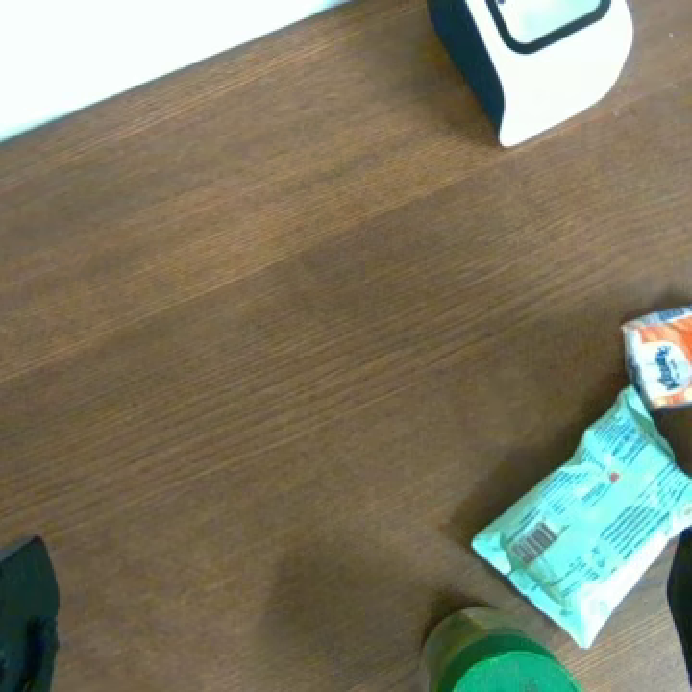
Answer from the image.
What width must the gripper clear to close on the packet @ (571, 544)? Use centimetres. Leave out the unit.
6.8
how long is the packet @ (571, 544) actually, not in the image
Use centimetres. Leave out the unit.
11.2
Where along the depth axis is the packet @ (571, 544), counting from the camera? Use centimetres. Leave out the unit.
34.0
